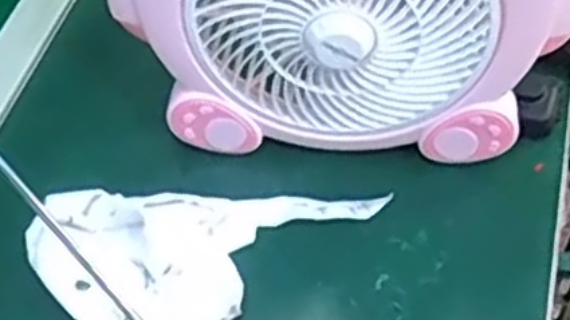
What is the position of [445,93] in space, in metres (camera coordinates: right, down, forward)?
(0.102, -0.042, 0.568)

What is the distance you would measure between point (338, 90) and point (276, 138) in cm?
6.5

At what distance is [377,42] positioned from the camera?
0.531 metres

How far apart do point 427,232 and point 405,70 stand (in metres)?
0.109

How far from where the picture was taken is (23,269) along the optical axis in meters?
0.573

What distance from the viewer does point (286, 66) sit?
55.5 centimetres

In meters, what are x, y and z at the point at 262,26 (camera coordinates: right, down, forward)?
(-0.013, -0.079, 0.533)

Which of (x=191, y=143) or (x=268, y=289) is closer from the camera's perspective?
(x=268, y=289)

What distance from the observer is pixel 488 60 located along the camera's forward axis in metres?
0.546

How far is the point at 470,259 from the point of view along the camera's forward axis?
57.5 centimetres

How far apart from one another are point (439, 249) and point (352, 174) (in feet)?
0.261

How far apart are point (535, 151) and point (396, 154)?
0.095 m

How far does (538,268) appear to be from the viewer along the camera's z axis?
58.0 cm

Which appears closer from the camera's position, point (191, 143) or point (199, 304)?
point (199, 304)

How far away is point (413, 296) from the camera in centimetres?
56.0

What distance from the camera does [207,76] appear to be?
57.5cm

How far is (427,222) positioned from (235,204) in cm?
12.6

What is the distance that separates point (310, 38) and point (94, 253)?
0.610ft

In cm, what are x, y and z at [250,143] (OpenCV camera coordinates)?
(-2.4, -1.1, 61.7)

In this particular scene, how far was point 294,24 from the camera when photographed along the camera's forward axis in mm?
529
